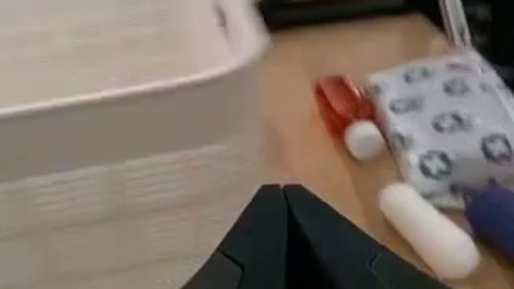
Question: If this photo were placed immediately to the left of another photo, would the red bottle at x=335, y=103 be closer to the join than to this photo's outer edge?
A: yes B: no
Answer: A

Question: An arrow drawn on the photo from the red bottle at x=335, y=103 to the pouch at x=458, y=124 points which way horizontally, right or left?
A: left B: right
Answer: B

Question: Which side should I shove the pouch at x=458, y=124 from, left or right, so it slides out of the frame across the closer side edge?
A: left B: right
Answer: A

